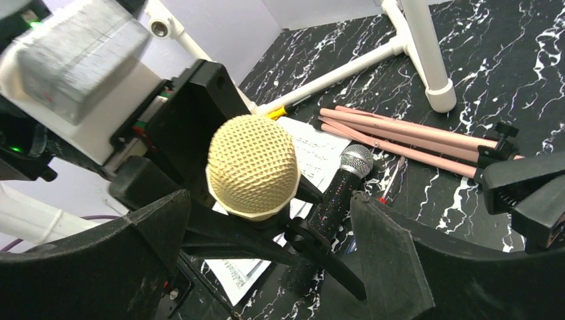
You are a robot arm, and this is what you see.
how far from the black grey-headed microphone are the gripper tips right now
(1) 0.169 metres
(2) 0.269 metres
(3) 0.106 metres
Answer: 2
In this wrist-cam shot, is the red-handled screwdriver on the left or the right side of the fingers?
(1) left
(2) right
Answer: 2
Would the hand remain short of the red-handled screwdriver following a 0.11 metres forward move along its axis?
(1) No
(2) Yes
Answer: 2
